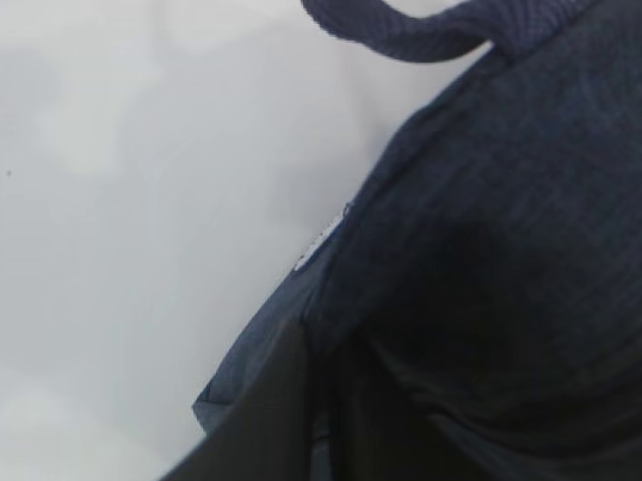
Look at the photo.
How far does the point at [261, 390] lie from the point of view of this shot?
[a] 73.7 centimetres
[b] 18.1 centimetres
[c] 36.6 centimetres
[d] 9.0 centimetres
d
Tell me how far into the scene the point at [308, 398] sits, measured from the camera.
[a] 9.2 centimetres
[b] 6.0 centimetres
a
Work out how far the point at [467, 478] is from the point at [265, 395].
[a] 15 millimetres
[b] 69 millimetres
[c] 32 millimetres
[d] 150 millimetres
c
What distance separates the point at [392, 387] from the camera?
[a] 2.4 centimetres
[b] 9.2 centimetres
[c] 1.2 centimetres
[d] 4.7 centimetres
b
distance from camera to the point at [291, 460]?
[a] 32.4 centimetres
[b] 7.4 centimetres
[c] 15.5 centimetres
b
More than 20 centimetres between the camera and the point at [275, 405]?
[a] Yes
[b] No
b
